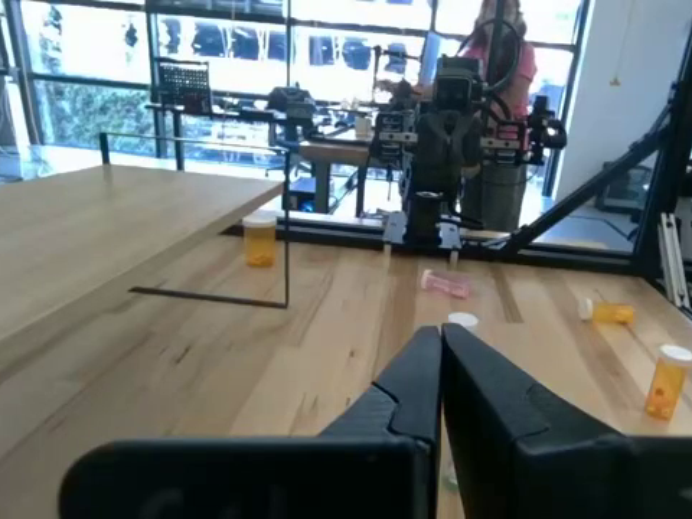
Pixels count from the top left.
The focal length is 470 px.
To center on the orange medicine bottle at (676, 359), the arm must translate right.
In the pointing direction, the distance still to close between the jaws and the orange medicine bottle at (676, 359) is 236 millimetres.
